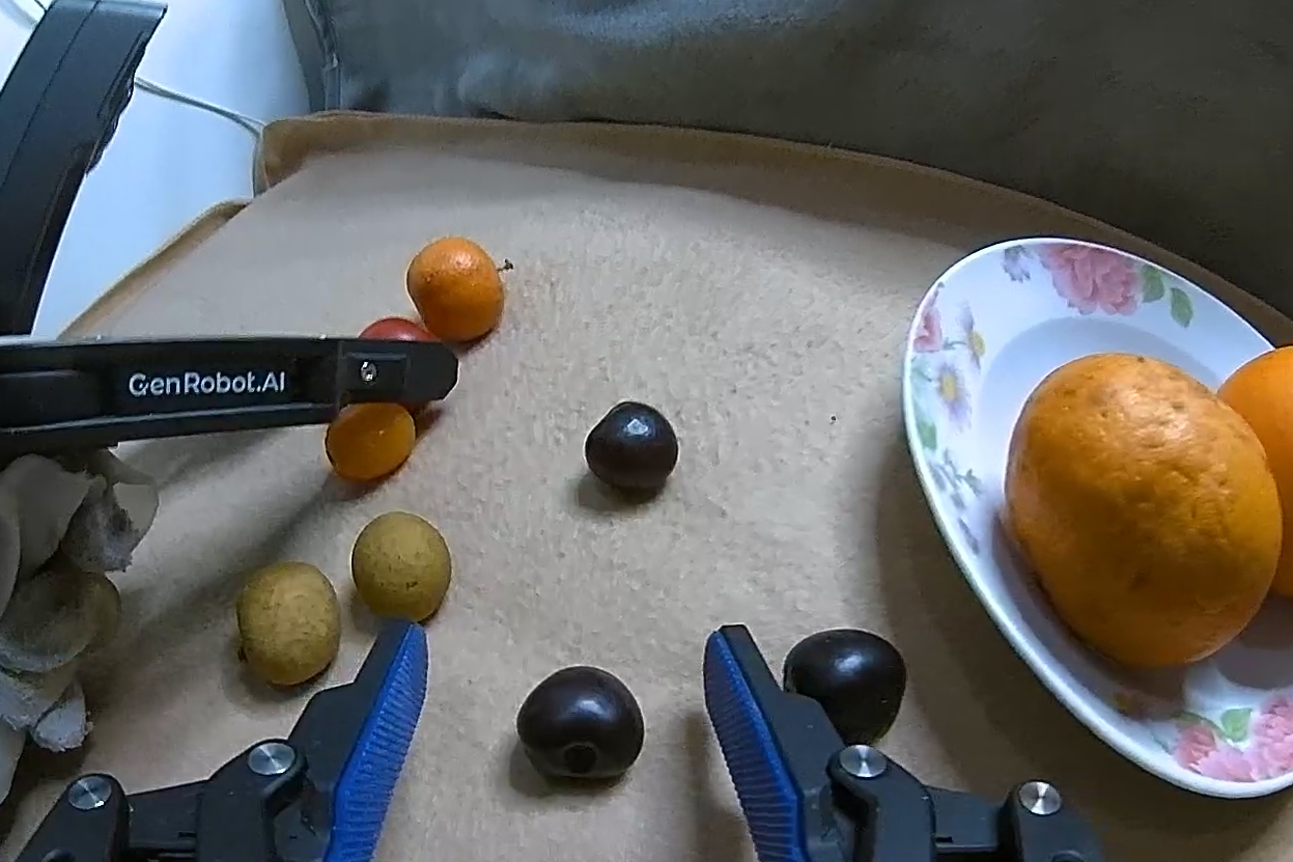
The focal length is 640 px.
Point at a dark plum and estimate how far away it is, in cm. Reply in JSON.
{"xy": [581, 723], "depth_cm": 11.2}
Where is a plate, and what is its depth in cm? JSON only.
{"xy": [970, 484], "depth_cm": 12.3}
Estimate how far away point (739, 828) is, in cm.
10.8
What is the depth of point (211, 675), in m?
0.151
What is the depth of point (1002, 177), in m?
0.185
